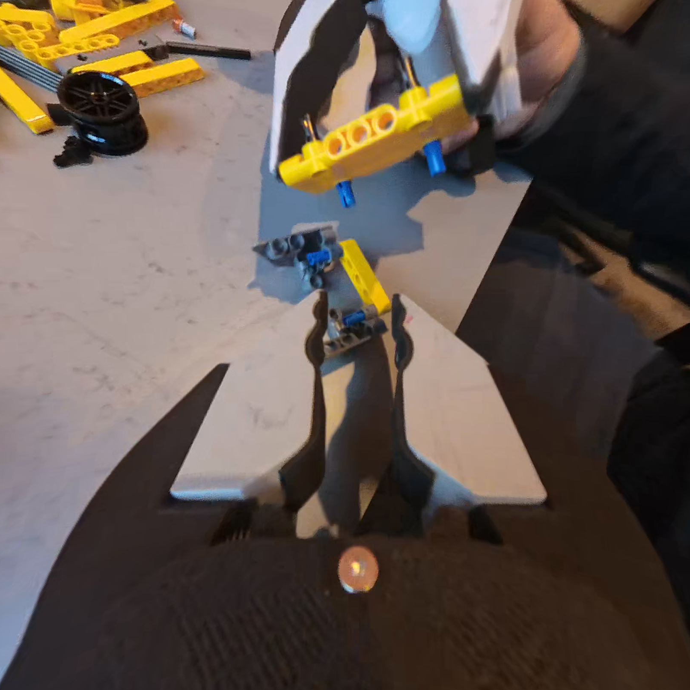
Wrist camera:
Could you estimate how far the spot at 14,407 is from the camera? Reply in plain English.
Seen from the camera, the spot at 14,407 lies at a depth of 132 mm.
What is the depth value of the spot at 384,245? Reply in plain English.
From the viewpoint of this photo, the spot at 384,245 is 192 mm away.
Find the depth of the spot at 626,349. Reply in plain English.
The depth at the spot at 626,349 is 317 mm.
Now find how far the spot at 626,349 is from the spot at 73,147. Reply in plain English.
Measured point to point, the spot at 73,147 and the spot at 626,349 are 434 mm apart.
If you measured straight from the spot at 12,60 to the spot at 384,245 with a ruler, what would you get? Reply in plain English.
As the crow flies, the spot at 12,60 to the spot at 384,245 is 202 mm.
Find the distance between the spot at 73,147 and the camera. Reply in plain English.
The depth of the spot at 73,147 is 158 mm.
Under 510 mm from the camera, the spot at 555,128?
Yes.
